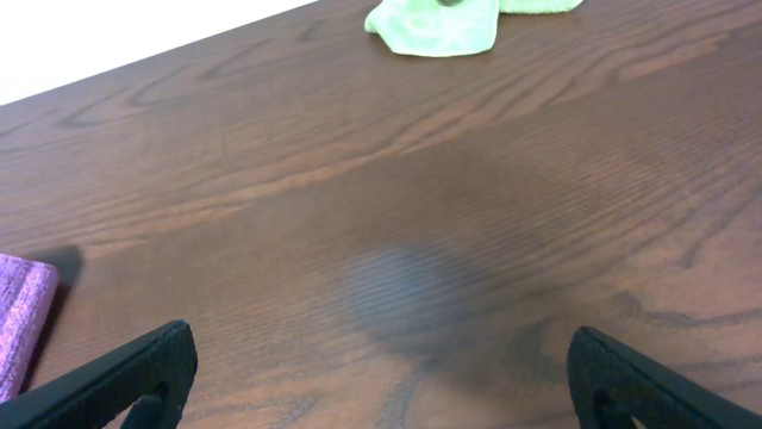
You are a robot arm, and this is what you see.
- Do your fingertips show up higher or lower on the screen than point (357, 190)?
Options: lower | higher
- lower
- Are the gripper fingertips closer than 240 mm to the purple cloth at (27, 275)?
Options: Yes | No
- No
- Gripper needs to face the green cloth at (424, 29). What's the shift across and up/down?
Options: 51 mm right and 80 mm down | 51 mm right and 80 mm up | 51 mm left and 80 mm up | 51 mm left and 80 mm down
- 51 mm right and 80 mm up
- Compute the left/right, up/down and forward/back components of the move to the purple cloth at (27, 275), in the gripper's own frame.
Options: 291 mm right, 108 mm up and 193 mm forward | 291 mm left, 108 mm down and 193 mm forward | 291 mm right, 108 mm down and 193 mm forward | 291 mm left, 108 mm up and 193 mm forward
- 291 mm left, 108 mm down and 193 mm forward
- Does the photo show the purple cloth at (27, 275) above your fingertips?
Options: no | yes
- yes
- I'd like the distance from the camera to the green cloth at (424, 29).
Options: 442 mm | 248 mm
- 442 mm
